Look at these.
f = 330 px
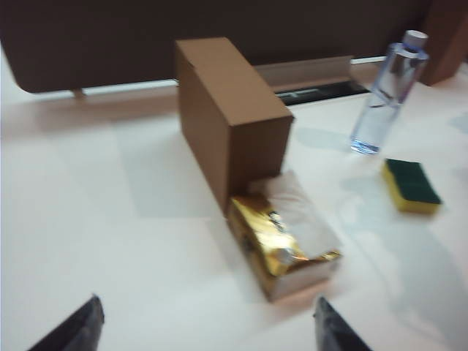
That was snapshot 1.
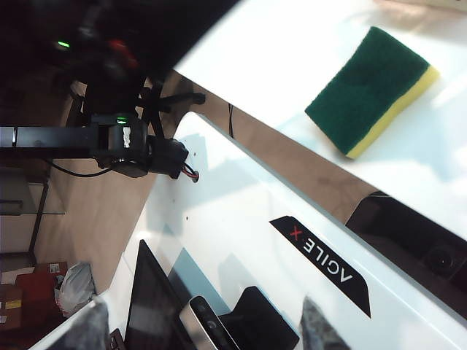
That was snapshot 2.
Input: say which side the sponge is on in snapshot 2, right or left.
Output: Right.
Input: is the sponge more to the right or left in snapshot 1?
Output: Right.
